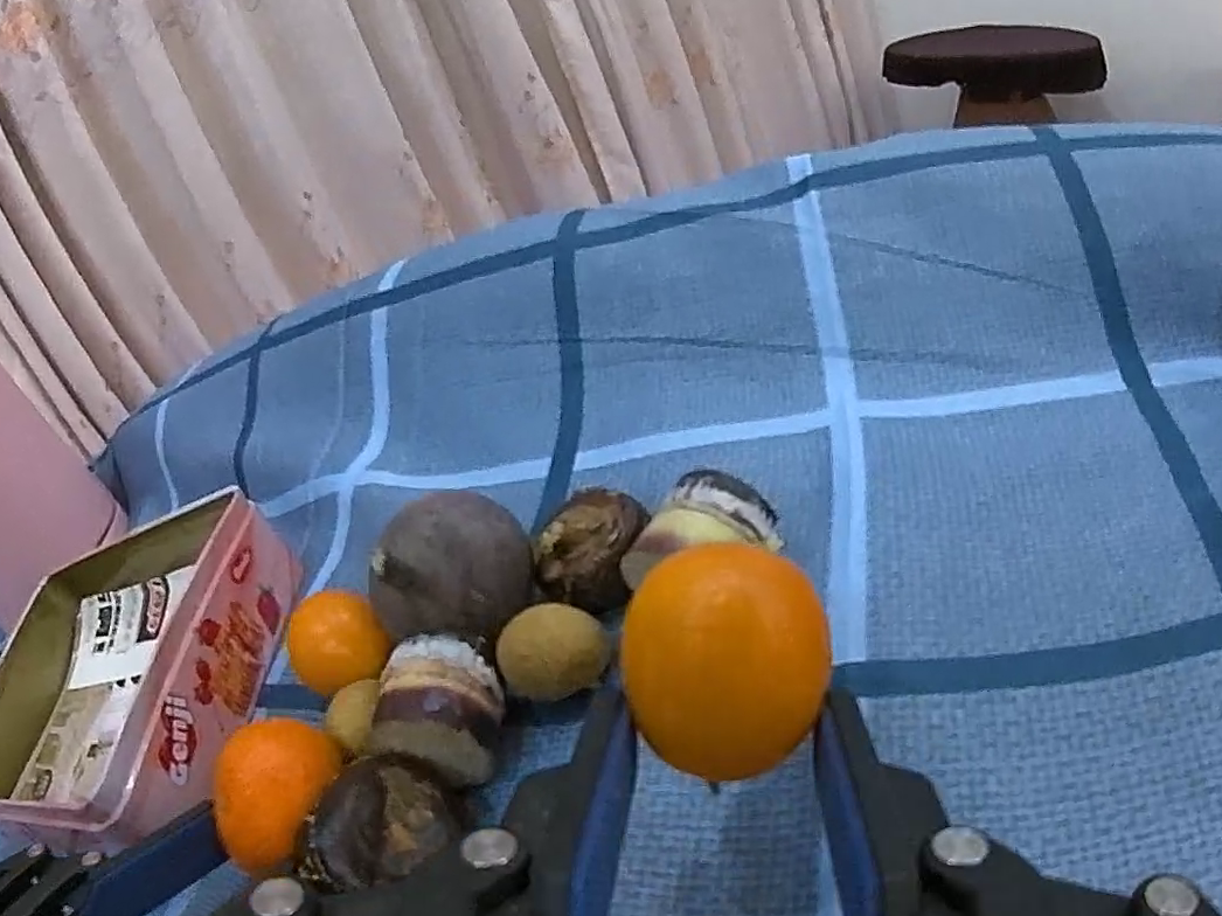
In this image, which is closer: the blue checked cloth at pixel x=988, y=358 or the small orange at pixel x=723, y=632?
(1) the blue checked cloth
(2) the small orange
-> (2)
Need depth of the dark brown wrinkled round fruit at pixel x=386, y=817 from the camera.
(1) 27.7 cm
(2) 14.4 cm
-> (2)
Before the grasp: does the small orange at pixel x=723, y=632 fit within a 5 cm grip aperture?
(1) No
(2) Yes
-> (2)
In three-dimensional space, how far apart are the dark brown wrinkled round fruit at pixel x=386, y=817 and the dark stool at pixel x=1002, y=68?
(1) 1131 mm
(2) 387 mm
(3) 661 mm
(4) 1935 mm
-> (4)
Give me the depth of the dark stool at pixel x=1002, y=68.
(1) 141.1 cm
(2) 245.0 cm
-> (1)
